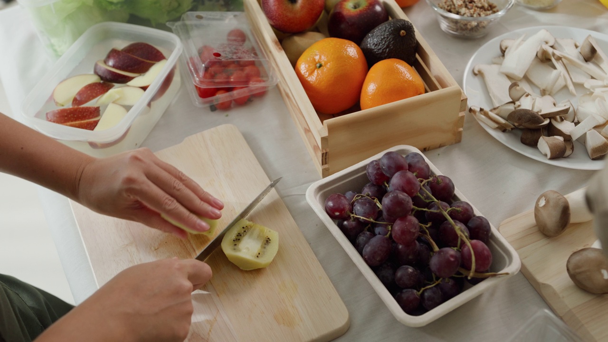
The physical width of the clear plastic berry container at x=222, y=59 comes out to 0.104 meters.
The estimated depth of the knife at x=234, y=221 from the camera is 0.668 meters.
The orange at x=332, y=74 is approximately 0.077 meters in width.
